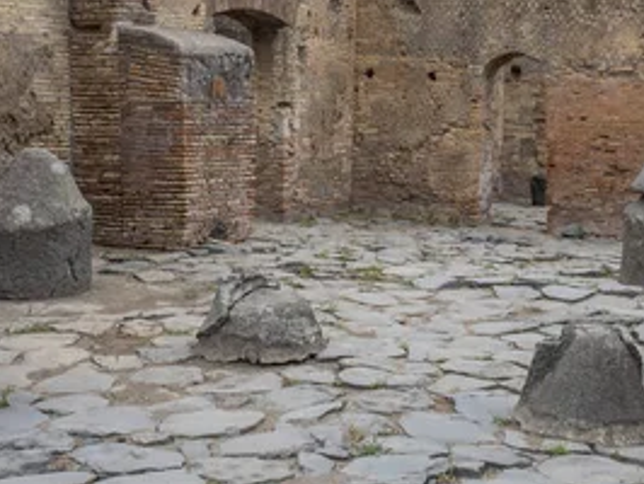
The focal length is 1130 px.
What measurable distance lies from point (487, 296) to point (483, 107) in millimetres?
5244

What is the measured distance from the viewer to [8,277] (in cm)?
791

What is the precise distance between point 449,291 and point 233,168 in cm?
288

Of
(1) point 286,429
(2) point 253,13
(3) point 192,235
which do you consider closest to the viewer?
(1) point 286,429

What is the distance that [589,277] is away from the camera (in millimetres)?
9552

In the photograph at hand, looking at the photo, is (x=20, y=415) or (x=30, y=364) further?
(x=30, y=364)

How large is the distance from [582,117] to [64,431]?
29.3 feet

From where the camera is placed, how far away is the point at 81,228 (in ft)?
26.6

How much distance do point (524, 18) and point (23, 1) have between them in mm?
5883

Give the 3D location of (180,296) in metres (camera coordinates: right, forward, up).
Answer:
(-1.01, 8.19, -0.39)

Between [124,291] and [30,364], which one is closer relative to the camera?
[30,364]

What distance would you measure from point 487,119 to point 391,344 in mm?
7361

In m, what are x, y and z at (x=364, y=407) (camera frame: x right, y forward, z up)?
(0.21, 5.45, -0.79)

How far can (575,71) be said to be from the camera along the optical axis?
12.7 m

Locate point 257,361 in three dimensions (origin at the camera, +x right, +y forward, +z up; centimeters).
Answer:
(-35, 622, -65)

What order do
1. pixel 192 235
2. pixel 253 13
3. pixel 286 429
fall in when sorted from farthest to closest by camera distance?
1. pixel 253 13
2. pixel 192 235
3. pixel 286 429

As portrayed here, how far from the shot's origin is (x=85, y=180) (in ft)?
34.5

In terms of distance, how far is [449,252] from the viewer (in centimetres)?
1104

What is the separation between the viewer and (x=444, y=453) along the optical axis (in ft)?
15.7

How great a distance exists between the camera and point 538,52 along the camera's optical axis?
1291 cm

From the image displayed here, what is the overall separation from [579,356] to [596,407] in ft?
0.80

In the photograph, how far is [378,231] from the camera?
12721mm

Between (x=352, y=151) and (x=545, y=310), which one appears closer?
(x=545, y=310)
